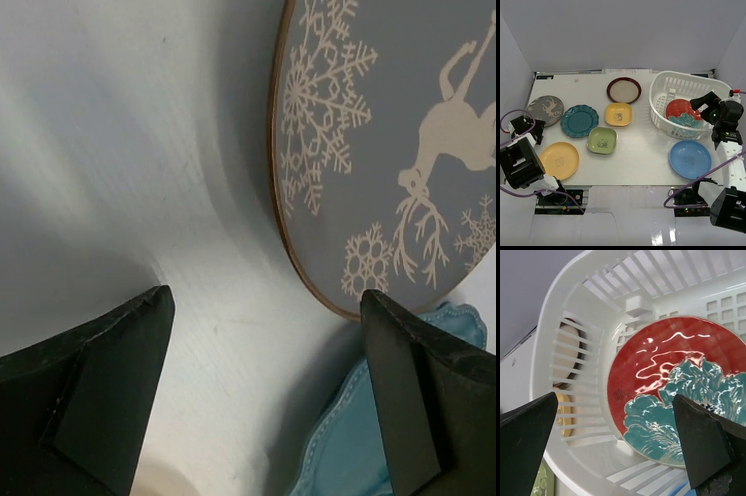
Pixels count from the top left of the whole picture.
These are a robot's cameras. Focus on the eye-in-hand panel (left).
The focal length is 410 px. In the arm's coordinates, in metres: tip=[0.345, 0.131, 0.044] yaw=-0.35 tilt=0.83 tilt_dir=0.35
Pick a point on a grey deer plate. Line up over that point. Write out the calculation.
Grey deer plate: at (432, 134)
Where the gripper would land: (227, 274)
Error right in the picture ≈ 0.124 m
Error up in the picture ≈ 0.048 m
Picture right, in the arm's axes = (cos(yaw), sin(yaw)) = (cos(-0.35), sin(-0.35)) = (0.939, -0.343)
Picture up, in the arm's axes = (-sin(yaw), cos(yaw)) = (0.343, 0.939)
Move = error right × picture right + error up × picture up = 0.124 × (0.939, -0.343) + 0.048 × (0.343, 0.939) = (0.133, 0.003) m
Goal = tip + move = (0.345, 0.131) + (0.133, 0.003) = (0.478, 0.134) m
Length of the move = √(0.133² + 0.003²) = 0.133 m
Lined up to begin with (within 0.02 m)? 0.133 ≥ 0.02, so no
